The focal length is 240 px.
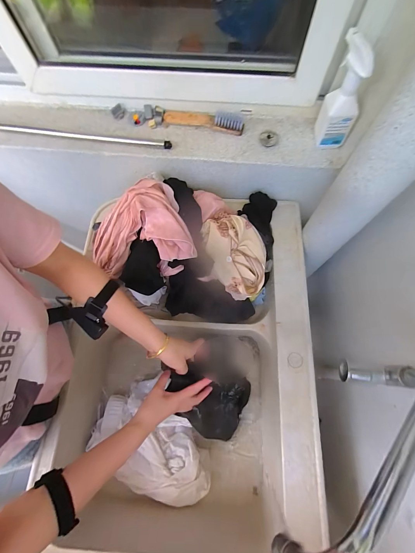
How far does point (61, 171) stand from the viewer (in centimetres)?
67.7

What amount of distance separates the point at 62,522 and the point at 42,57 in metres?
0.88

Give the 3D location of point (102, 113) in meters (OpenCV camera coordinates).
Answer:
(-0.273, -0.424, 0.639)

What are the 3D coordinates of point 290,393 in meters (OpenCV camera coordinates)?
(0.189, 0.266, 0.556)

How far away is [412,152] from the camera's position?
13.51 inches

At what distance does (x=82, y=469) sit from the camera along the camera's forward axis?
0.37m

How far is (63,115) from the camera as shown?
2.125 feet

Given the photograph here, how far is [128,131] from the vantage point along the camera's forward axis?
623mm

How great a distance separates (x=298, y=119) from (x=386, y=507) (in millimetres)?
719

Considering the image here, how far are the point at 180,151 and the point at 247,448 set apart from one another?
2.619 feet

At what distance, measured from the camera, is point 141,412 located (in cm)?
43.3

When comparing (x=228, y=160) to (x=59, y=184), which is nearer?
(x=228, y=160)

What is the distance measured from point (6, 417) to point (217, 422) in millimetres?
498

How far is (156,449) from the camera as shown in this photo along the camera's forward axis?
2.077ft

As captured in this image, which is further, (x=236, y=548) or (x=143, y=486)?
(x=143, y=486)

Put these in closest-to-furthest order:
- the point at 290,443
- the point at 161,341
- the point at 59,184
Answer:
the point at 161,341, the point at 290,443, the point at 59,184

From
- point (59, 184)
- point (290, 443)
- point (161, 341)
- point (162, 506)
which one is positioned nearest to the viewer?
point (161, 341)

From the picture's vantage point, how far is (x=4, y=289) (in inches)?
10.32

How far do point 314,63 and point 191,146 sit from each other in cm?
30.5

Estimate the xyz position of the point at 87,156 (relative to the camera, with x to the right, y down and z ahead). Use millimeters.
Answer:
(-308, -309, 627)

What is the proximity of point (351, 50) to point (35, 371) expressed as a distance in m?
0.75

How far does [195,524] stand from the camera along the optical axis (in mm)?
548
